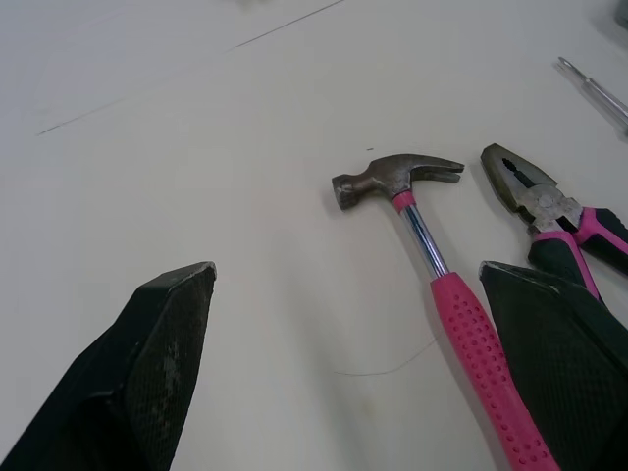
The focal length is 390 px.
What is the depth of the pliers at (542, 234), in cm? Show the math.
Real size ≈ 3.7 cm
Edge pixels: (528, 258), (565, 197)
Size in pixels = √((565 - 528)² + (258 - 197)²) = 71 px
Depth = focal length × real size / size in pixels = 390 × 3.7 / 71 = 20.3 cm
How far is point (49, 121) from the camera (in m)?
0.307
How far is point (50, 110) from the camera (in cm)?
31.2
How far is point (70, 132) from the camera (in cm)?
29.9
